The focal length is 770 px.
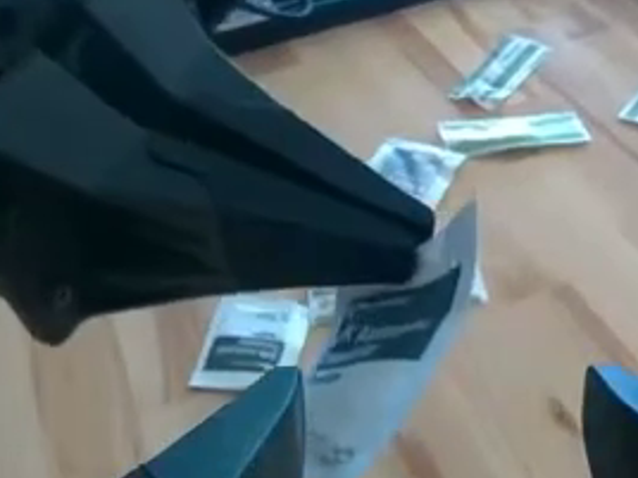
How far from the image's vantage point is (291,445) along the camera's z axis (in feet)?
0.298

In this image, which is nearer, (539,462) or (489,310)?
(539,462)

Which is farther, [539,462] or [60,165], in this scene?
[539,462]

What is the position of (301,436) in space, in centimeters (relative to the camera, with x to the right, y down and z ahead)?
(-0.2, 2.6, 10.1)

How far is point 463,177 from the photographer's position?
0.455m

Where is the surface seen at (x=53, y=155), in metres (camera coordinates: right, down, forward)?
(-0.044, -0.014, 0.134)

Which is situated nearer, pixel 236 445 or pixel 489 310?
pixel 236 445

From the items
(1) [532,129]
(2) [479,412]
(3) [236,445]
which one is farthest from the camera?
(1) [532,129]

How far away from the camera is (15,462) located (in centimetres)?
34.9

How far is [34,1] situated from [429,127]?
36.4 cm

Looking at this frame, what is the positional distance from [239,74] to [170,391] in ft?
0.798

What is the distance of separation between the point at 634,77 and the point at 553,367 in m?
0.253

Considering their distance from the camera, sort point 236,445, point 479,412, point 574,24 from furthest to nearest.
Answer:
point 574,24, point 479,412, point 236,445

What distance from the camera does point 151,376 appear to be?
375mm

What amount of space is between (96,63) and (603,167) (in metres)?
0.362

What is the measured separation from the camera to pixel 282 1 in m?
0.583

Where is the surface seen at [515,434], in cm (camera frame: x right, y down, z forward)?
(8.5, 8.5, 32.7)

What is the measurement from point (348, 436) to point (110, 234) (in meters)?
0.064

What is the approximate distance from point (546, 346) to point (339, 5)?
0.333m

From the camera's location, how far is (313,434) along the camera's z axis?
12.8 centimetres

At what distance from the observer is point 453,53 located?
55.1 centimetres

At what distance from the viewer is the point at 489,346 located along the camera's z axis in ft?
1.189

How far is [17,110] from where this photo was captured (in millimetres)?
133
